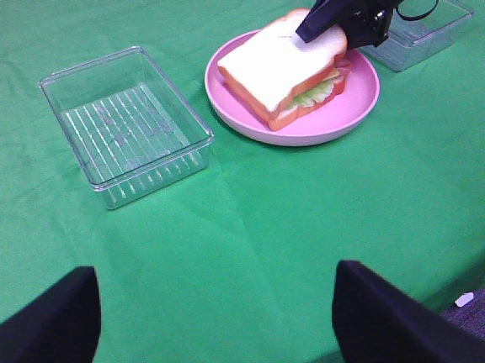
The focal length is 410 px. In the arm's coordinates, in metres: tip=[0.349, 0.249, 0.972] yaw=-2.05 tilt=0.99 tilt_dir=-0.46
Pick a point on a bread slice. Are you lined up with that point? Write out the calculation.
Bread slice: pixel (270, 69)
Going straight down, the gripper lands: below the picture
Gap right in the picture ~ 0.066 m
Gap up in the picture ~ 0.354 m
Picture right, in the arm's axes = (cos(yaw), sin(yaw)) = (cos(-2.05), sin(-2.05)) = (-0.461, -0.887)
Picture up, in the arm's axes = (-sin(yaw), cos(yaw)) = (0.887, -0.461)
Move = gap right * picture right + gap up * picture up = 0.066 * (-0.461, -0.887) + 0.354 * (0.887, -0.461) = (0.284, -0.222) m
New position = tip + move = (0.349, 0.249) + (0.284, -0.222) = (0.633, 0.027) m
Length of the move = sqrt(0.284**2 + (-0.222)**2) = 0.360 m
Lined up (within 0.02 m)? 0.360 >= 0.02, so no
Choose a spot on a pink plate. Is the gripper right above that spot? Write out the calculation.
Pink plate: pixel (332, 121)
Going straight down, the gripper lands: below the picture
Gap right in the picture ~ 0.139 m
Gap up in the picture ~ 0.307 m
Picture right, in the arm's axes = (cos(yaw), sin(yaw)) = (cos(-2.05), sin(-2.05)) = (-0.461, -0.887)
Picture up, in the arm's axes = (-sin(yaw), cos(yaw)) = (0.887, -0.461)
Move = gap right * picture right + gap up * picture up = 0.139 * (-0.461, -0.887) + 0.307 * (0.887, -0.461) = (0.208, -0.265) m
New position = tip + move = (0.349, 0.249) + (0.208, -0.265) = (0.557, -0.016) m
Length of the move = sqrt(0.208**2 + (-0.265)**2) = 0.337 m
Lined up (within 0.02 m)? 0.337 >= 0.02, so no
